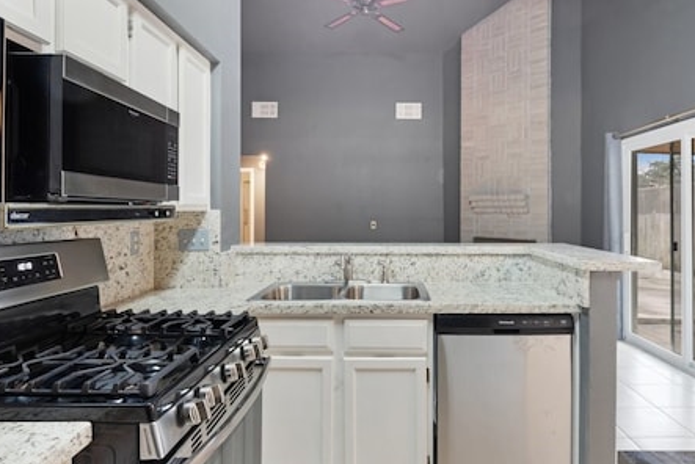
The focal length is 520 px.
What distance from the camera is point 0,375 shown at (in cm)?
127

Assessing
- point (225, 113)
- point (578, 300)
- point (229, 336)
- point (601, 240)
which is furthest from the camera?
point (601, 240)

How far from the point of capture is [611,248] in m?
4.91

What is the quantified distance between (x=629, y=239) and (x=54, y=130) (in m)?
5.08

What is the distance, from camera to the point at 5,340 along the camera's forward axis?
1.51 m

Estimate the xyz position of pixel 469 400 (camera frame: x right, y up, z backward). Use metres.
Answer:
(0.54, -0.74, -2.28)

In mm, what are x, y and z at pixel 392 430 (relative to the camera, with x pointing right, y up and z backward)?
(208, -876, -2316)

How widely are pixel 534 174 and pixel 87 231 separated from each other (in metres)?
4.95

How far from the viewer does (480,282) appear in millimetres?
2870

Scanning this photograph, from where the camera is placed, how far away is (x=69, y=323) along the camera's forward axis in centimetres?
178

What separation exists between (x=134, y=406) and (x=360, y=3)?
4.75 metres

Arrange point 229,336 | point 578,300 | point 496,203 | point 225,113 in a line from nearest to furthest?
point 229,336
point 578,300
point 225,113
point 496,203

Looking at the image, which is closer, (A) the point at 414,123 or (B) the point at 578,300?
(B) the point at 578,300

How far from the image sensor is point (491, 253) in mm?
2877

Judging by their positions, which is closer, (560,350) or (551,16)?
(560,350)

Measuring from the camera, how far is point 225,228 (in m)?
2.89

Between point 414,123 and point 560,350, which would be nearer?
point 560,350

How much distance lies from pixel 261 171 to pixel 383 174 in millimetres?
1694

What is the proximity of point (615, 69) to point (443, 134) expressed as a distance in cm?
248

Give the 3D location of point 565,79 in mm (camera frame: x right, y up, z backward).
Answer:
(2512, 1760, -5696)

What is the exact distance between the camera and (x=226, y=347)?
1616 mm

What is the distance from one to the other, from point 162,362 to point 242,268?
1579mm

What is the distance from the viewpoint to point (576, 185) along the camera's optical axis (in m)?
5.72
